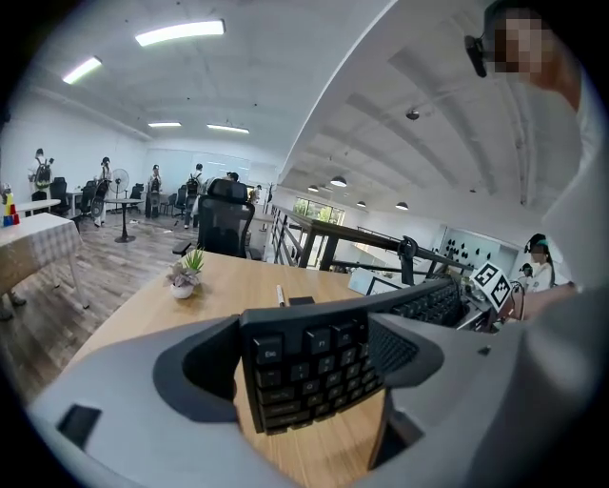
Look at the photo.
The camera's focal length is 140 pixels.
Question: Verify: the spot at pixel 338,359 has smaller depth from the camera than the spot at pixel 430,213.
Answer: Yes.

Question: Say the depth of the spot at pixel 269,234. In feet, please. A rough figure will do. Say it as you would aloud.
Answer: Eleven feet.

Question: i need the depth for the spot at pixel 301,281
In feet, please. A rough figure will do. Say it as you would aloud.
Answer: Two feet.

